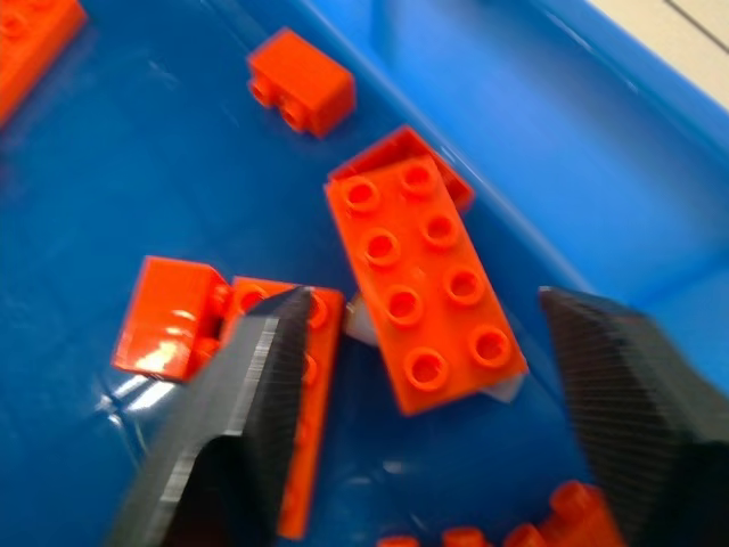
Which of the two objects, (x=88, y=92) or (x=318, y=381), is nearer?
(x=318, y=381)

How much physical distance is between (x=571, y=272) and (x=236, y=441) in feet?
0.33

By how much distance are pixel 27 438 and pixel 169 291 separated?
0.06 meters

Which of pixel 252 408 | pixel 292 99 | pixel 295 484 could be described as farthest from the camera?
pixel 292 99

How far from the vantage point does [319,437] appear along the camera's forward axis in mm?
111

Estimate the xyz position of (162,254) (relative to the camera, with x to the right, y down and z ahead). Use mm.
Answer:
(-63, -6, 143)

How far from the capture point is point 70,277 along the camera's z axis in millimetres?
142

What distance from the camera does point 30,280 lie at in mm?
143

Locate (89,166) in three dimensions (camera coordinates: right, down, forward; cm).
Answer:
(-9.5, -3.7, 15.6)

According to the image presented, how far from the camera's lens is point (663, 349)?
71 millimetres

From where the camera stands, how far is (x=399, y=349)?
10.3cm

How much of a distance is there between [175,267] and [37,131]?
9.3cm

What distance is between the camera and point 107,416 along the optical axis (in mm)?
128

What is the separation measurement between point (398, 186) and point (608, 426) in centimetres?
7.3

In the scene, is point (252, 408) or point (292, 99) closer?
point (252, 408)

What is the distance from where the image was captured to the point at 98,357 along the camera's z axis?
0.438 ft

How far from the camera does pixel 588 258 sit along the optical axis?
0.12 m

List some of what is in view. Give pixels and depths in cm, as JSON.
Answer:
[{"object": "orange eight-stud brick", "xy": [416, 274], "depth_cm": 11.0}]
